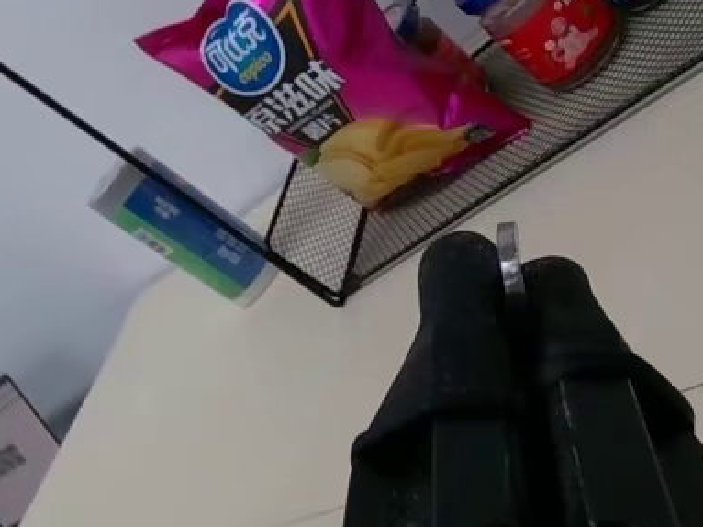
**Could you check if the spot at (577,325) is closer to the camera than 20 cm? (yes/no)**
yes

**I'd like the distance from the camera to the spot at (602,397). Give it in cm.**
6.5 cm

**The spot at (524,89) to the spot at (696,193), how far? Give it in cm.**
19.2 cm

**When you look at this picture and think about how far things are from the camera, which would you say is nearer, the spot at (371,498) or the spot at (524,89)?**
the spot at (371,498)

